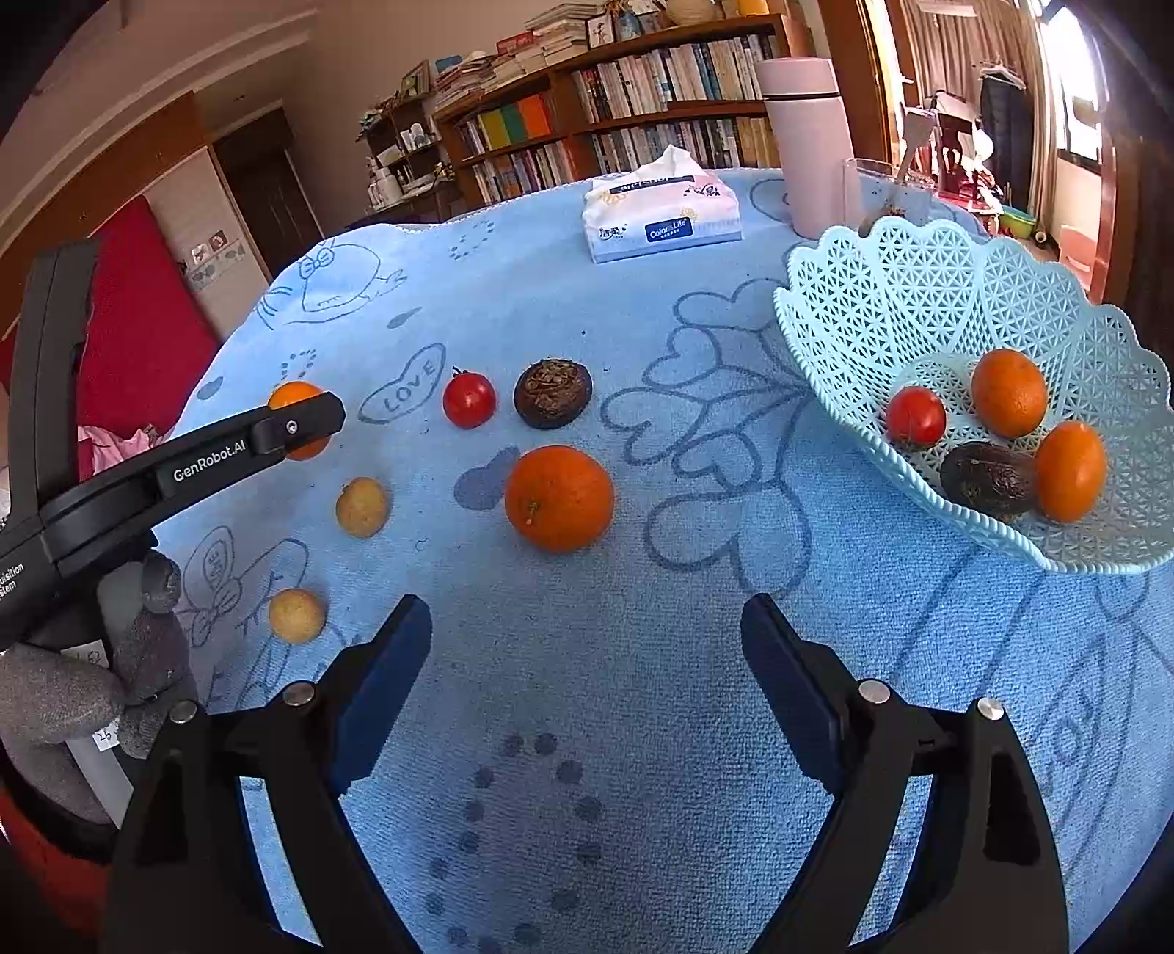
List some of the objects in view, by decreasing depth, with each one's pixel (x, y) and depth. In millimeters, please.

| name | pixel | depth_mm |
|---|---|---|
| wooden bookshelf | [384, 134] | 1993 |
| wooden bookshelf | [571, 123] | 1210 |
| white tissue pack | [670, 202] | 300 |
| red cherry tomato | [469, 399] | 225 |
| dark avocado | [551, 393] | 209 |
| small yellow longan | [362, 508] | 191 |
| small yellow longan | [296, 616] | 159 |
| orange tomato | [558, 498] | 149 |
| red cherry tomato | [916, 417] | 136 |

